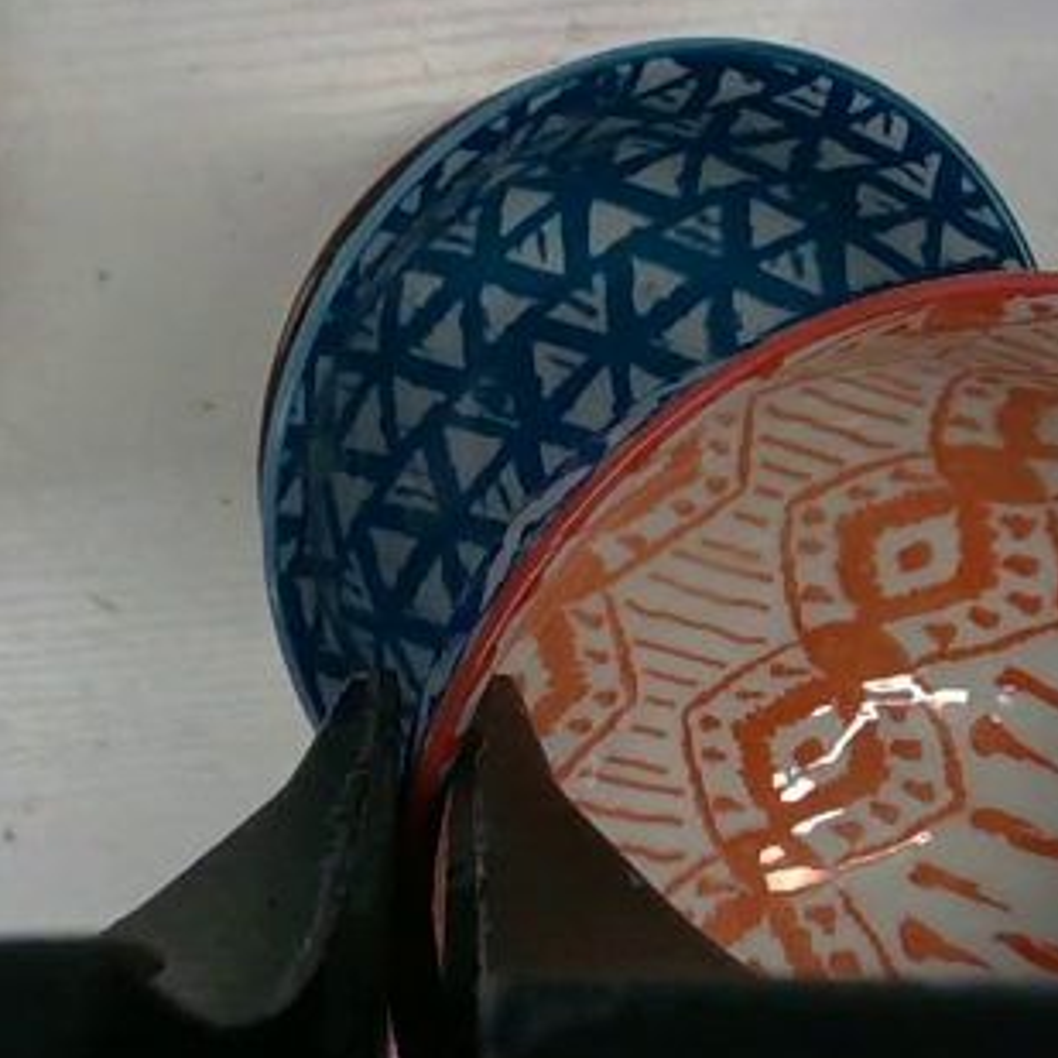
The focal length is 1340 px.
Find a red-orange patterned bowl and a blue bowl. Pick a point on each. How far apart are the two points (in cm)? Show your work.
Red-orange patterned bowl: at (967, 645), depth ≈ 17.1 cm
Blue bowl: at (655, 203), depth ≈ 20.4 cm
Difference in the image plane ≈ 7.4 cm
Depth difference = 20.4 - 17.1 = 3.3 cm
Distance = √(difference in the image plane² + depth difference²) = √(7.4² + 3.3²) = 8.1 cm
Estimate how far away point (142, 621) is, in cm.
24.5
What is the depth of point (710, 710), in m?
0.17
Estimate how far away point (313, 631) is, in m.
0.18
